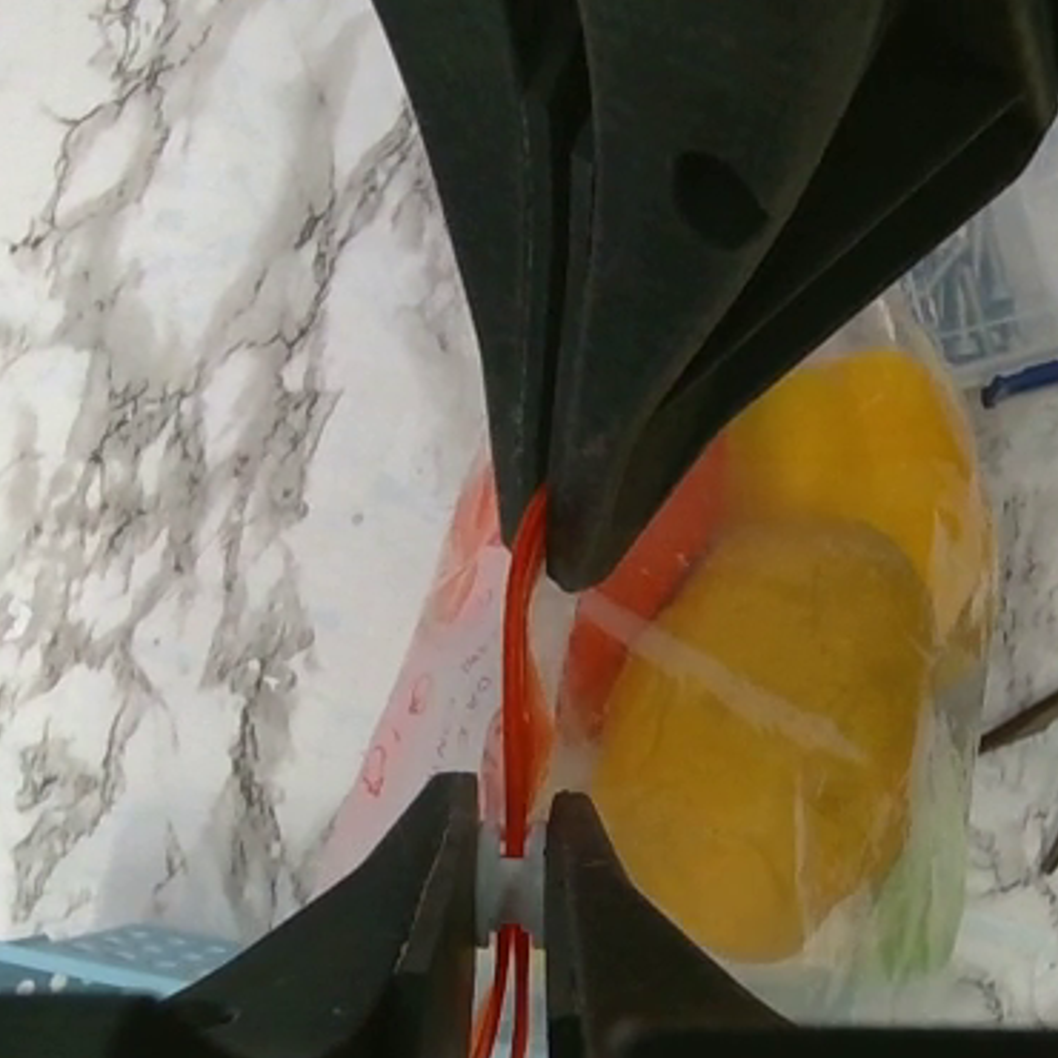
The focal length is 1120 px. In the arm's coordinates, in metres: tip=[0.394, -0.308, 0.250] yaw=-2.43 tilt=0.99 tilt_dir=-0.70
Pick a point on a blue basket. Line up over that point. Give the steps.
Blue basket: at (135, 959)
Where the gripper would land: (692, 804)
Offset right in the picture ~ -0.166 m
Offset up in the picture ~ -0.048 m
Picture right, in the arm's axes = (cos(yaw), sin(yaw)) = (cos(-2.43), sin(-2.43)) = (-0.757, -0.653)
Picture up, in the arm's axes = (-sin(yaw), cos(yaw)) = (0.653, -0.757)
Move = offset right * picture right + offset up * picture up = -0.166 * (-0.757, -0.653) + (-0.048) * (0.653, -0.757) = (0.094, 0.145) m
Goal = tip + move = (0.394, -0.308) + (0.094, 0.145) = (0.488, -0.163) m
Length of the move = sqrt(0.094**2 + 0.145**2) = 0.173 m
Lined up before the move (within 0.02 m)? 0.173 >= 0.02, so no
